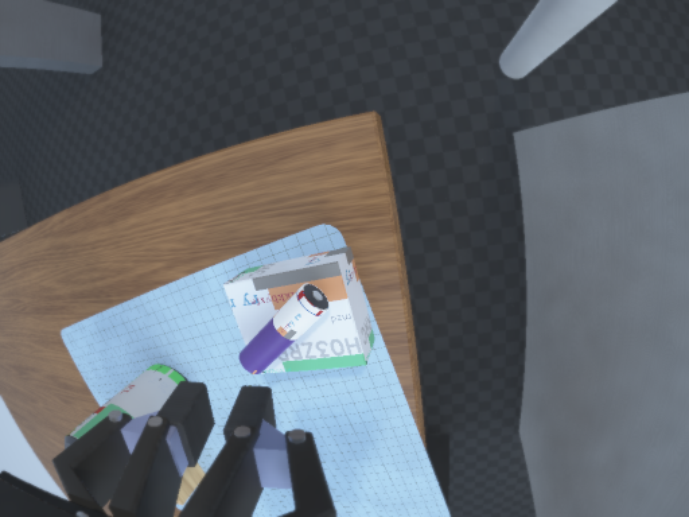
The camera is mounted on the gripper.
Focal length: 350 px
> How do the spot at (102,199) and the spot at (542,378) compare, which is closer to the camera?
spot at (102,199)
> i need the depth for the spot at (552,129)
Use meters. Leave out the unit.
0.570
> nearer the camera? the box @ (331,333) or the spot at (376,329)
box @ (331,333)
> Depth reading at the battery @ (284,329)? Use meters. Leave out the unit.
0.181
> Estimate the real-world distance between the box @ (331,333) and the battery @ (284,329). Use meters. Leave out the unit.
0.029
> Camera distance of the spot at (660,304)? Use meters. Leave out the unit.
0.285
